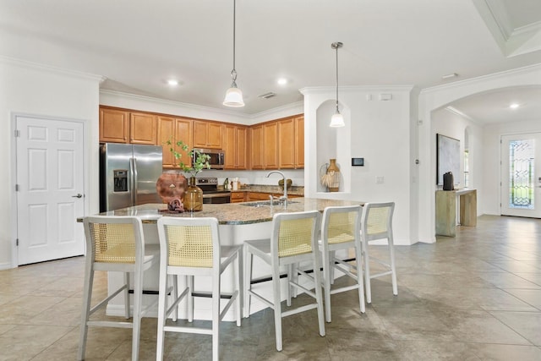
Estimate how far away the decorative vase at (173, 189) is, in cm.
239.6
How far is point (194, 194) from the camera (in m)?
2.451
